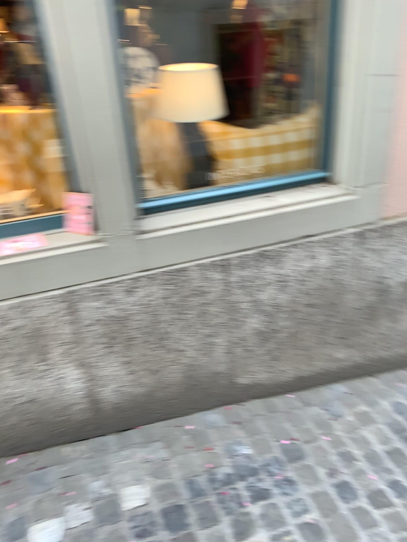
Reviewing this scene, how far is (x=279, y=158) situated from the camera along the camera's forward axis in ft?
6.42

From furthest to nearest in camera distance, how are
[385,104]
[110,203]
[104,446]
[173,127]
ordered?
[173,127] > [104,446] > [385,104] > [110,203]

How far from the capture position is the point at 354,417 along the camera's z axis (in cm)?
208

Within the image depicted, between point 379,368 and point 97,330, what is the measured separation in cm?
149

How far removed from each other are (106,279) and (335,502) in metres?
1.20

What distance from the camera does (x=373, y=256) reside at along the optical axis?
203 centimetres

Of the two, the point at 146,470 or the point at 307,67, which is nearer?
the point at 146,470

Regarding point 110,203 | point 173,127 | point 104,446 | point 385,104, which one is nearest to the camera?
point 110,203

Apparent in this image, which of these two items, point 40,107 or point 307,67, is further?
point 307,67

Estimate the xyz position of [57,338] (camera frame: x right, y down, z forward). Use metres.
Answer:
(-0.55, 0.28, 1.71)

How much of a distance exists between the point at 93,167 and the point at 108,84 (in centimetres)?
28

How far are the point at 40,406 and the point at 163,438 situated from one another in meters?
0.53

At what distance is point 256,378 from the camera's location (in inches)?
83.0

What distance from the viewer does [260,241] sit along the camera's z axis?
72.2 inches

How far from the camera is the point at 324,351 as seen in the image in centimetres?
217

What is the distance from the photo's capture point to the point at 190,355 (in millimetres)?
1939

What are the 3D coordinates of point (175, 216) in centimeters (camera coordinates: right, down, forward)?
(-10, -19, 175)

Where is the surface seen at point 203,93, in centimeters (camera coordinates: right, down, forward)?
(0, -67, 173)

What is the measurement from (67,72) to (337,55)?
1041mm

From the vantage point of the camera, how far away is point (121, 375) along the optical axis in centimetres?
187

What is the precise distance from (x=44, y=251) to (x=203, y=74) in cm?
90

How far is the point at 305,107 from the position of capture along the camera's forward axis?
201 centimetres

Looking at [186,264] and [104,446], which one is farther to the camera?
[104,446]
